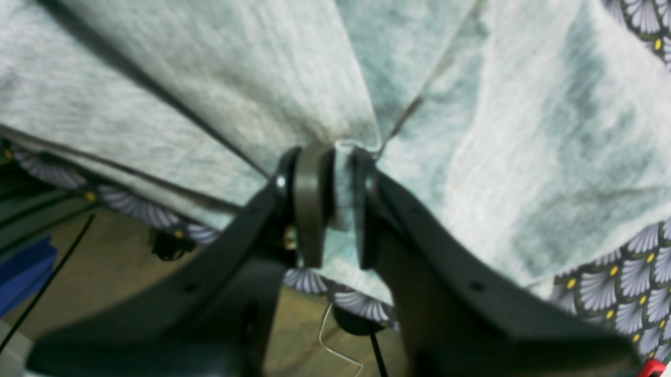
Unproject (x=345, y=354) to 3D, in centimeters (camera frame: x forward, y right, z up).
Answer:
(106.0, 3.7, -61.1)

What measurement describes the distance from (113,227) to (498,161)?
1069 millimetres

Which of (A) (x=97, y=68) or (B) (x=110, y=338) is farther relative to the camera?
(A) (x=97, y=68)

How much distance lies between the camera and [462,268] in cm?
6.1

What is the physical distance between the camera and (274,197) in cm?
8.8

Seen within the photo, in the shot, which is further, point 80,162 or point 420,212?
point 80,162

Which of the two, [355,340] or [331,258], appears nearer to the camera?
[331,258]

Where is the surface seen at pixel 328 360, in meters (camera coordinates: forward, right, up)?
(1.061, -0.027, -0.638)

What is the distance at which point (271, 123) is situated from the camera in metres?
0.11

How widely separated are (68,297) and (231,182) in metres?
1.19

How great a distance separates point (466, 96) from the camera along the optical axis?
0.386ft

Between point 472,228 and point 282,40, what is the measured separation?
12.0 centimetres

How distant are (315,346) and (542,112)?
1.12 m

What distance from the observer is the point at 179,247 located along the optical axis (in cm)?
84.1

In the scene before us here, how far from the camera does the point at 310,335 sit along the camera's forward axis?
3.390 ft

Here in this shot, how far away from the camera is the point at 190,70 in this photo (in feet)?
0.37

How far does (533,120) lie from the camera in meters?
0.12

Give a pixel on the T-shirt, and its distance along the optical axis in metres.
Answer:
(210, 62), 0.109 metres
